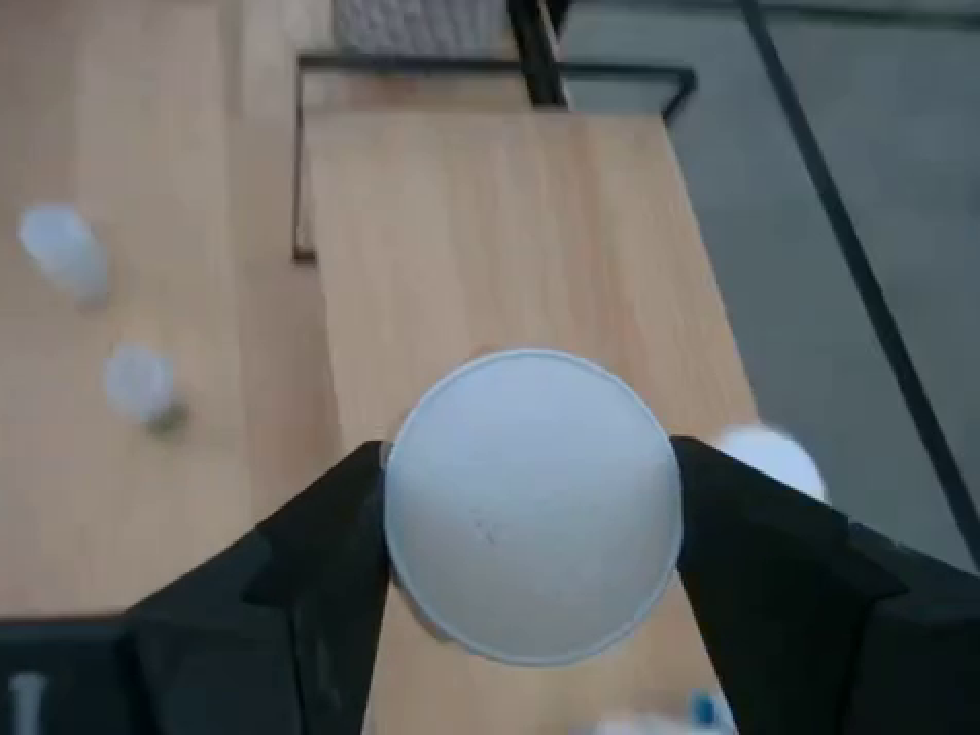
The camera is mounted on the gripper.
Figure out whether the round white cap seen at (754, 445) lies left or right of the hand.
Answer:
right
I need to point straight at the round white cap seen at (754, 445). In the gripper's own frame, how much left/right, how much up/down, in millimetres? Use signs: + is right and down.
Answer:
[88, 49]
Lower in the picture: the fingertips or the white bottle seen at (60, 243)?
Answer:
the fingertips
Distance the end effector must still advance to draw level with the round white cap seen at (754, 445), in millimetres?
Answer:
111
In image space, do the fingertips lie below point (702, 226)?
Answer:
yes
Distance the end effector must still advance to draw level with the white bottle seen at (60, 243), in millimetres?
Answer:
260
